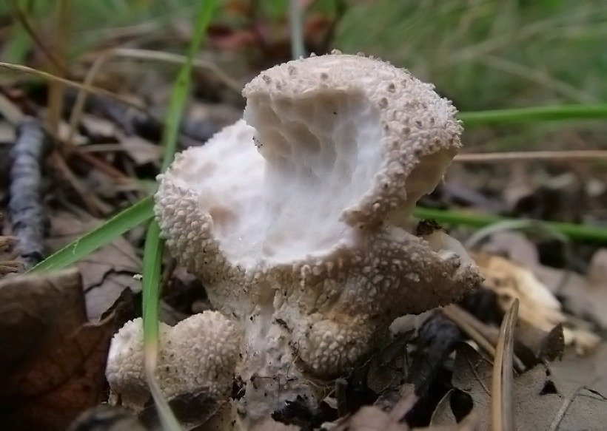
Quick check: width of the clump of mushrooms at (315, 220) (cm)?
Looks like 4.9 cm.
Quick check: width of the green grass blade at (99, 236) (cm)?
Looks like 0.3 cm.
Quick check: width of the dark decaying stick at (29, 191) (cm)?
Looks like 0.6 cm.
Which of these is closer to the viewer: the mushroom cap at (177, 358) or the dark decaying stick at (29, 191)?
Pretty sure it's the mushroom cap.
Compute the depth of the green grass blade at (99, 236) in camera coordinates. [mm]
It's roughly 144 mm from the lens.
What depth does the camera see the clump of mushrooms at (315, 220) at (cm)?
About 13.5 cm from the camera.
